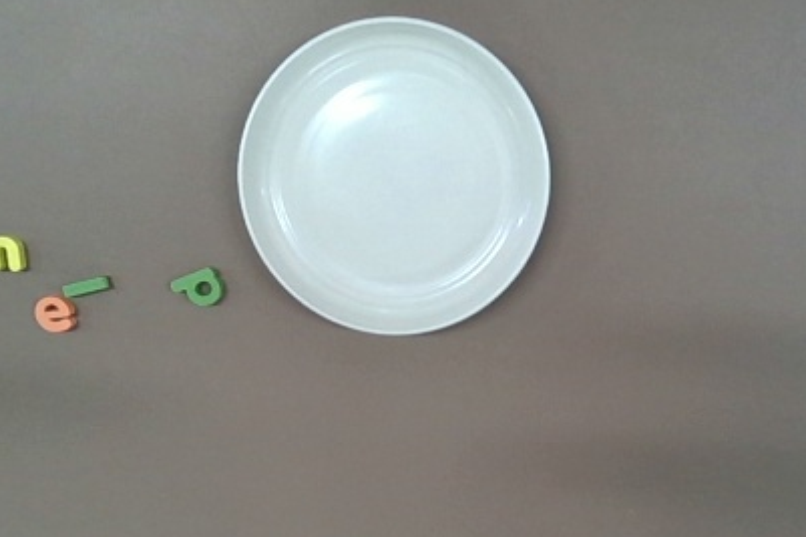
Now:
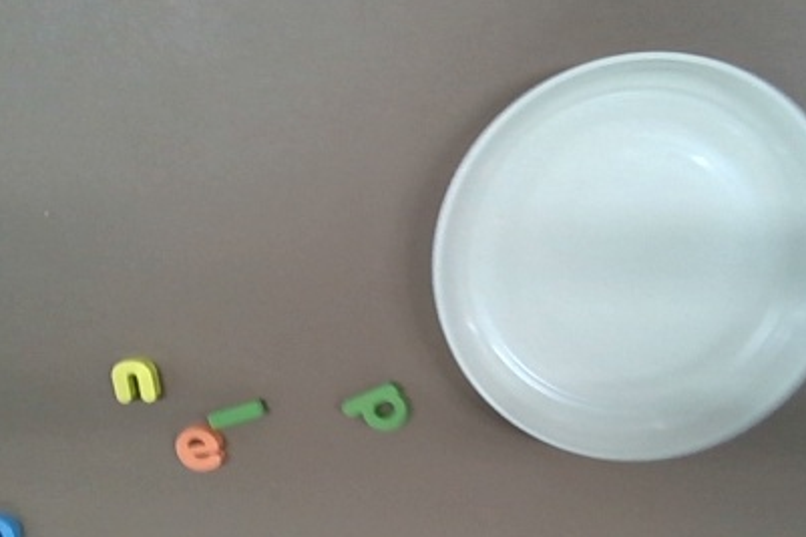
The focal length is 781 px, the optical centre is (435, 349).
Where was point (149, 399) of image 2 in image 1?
[15, 269]
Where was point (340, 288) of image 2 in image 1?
[172, 188]
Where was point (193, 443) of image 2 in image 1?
[50, 308]
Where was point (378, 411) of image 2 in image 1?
[199, 289]
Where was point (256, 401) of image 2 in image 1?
[102, 276]
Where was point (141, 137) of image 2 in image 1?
[21, 56]
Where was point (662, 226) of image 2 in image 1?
[416, 154]
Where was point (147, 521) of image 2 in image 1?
[9, 375]
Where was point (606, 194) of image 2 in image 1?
[374, 126]
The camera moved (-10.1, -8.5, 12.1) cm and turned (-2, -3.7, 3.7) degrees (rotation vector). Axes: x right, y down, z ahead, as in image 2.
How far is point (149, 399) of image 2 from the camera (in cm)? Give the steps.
Match in image 1: (15, 269)
Lens distortion: small
With the camera's turn undone = (15, 269) rotated by (2, 3.7, -3.7) degrees = (72, 269)
Disparity in y = 269 - 399 = -130 px
Pixels from centre = 269 - 349 = -80 px
Depth = (focal length * move down - pixels from centre * move ahead) / disparity = (781 * (-8.5) - (-80) * 12.1) / (-130) = (-6638.5 - (-968)) / (-130) = -5670.5 / (-130) = 43.6 cm
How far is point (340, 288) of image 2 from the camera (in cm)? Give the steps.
Match in image 1: (172, 188)
Lens distortion: small
With the camera's turn undone = (172, 188) rotated by (2, 3.7, -3.7) degrees = (215, 178)
Disparity in x = 215 - 340 = -125 px
Pixels from centre = 215 - 435 = -220 px
Depth = (focal length * move right - pixels from centre * move ahead) / disparity = (781 * (-10.1) - (-220) * 12.1) / (-125) = (-7888.1 - (-2662)) / (-125) = -5226.1 / (-125) = 41.8 cm
